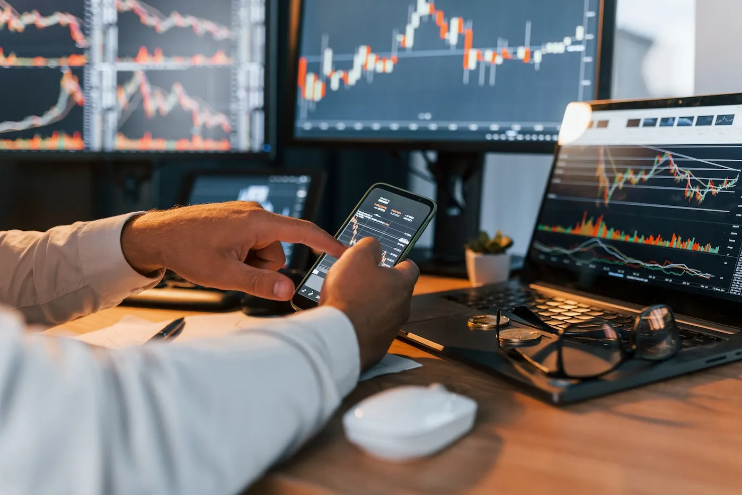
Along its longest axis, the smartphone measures 15.2 centimetres.
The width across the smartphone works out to 6.3 centimetres.
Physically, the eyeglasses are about 13.5 centimetres in length.
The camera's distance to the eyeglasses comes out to 71.6 centimetres.
